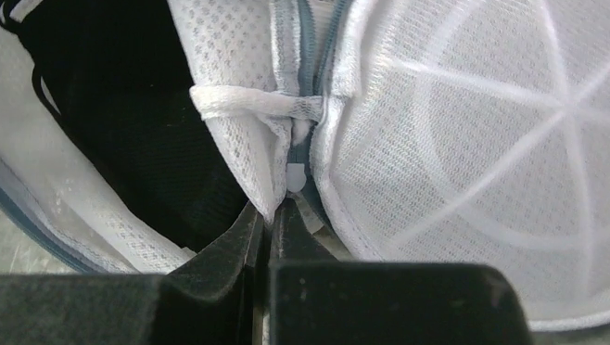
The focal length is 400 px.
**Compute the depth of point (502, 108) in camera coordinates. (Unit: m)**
0.138 m

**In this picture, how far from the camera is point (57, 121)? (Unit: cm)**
18.4 cm

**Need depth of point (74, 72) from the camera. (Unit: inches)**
7.3 in

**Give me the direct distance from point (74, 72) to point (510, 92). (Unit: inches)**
7.4 in

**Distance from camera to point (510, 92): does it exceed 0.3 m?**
no

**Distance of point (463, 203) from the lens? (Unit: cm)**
14.4 cm

